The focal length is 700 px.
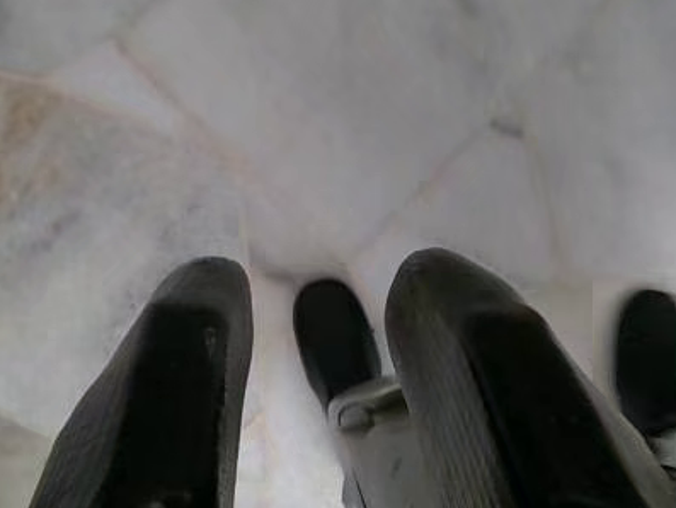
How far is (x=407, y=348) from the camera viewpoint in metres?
0.093

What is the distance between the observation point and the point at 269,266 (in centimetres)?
67.6

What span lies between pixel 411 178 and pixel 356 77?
0.371 feet

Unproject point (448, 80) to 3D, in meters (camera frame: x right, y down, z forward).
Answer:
(0.107, -0.170, 0.685)

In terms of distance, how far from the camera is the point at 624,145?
0.692 meters

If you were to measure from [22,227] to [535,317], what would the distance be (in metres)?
0.670

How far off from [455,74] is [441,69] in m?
0.014

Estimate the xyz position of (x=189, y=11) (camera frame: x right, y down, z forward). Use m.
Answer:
(-0.149, -0.242, 0.669)

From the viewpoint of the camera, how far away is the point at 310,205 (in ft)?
2.226

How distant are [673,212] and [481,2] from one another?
10.86 inches

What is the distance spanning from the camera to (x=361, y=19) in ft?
2.235

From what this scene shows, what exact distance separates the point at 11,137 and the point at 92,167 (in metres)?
0.089

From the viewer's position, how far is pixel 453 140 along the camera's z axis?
0.686m

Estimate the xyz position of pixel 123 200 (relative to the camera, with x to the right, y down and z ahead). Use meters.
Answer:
(-0.213, -0.053, 0.663)

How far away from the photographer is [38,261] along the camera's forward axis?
658 mm

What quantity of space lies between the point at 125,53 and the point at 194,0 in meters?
0.088

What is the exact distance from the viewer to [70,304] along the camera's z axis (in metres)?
0.661

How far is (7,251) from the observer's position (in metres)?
0.656
